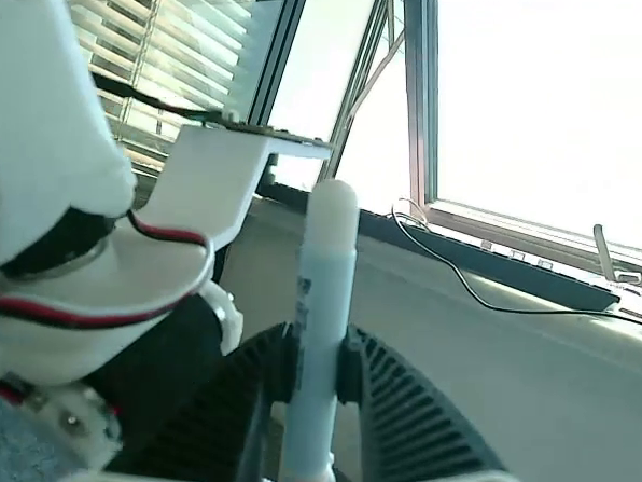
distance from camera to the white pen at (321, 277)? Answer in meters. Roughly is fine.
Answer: Around 0.11 m.
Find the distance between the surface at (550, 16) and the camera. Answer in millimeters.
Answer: Around 676 mm.
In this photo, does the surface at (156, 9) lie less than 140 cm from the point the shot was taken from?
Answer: Yes.
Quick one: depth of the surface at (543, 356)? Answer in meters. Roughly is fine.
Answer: Around 0.42 m.
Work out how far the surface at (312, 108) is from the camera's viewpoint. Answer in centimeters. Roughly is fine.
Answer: Around 74 cm.
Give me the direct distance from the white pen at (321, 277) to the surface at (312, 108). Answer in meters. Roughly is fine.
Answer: Around 0.66 m.
